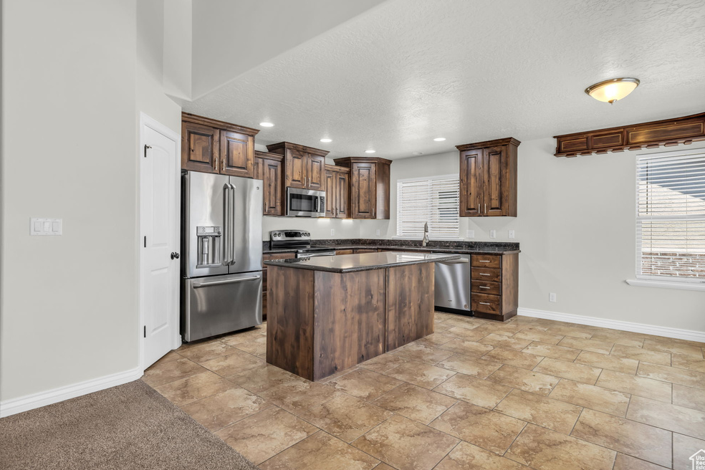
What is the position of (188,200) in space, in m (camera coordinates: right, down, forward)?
(-1.65, -0.35, 3.79)

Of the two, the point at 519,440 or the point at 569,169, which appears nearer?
the point at 519,440

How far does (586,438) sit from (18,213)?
3.70 metres

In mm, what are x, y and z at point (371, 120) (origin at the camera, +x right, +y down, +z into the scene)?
(213, -1286, 4204)

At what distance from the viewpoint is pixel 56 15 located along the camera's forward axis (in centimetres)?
254

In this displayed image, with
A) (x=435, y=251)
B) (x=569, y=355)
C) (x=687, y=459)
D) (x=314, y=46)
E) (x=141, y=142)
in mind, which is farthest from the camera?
(x=435, y=251)

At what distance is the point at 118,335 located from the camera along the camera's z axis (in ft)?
9.39

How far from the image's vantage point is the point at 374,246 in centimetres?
636

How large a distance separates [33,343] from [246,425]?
1.53m

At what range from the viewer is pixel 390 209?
6771mm

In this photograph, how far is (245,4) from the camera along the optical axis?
304 cm

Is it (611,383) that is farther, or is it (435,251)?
(435,251)

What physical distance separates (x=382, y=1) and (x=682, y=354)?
416cm

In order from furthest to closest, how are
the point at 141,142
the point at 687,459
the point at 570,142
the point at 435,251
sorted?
the point at 435,251 > the point at 570,142 > the point at 141,142 > the point at 687,459

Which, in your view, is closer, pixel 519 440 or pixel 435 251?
pixel 519 440

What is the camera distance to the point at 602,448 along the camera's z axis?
2.02 m

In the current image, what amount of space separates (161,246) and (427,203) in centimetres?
419

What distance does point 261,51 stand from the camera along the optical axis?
2.85 metres

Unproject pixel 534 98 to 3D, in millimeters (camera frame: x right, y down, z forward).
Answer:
(1690, -1264, 3475)

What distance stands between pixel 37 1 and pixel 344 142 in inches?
137

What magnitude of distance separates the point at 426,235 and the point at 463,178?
3.59 feet

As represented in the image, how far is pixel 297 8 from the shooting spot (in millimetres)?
2579

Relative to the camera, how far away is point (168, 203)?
350 cm
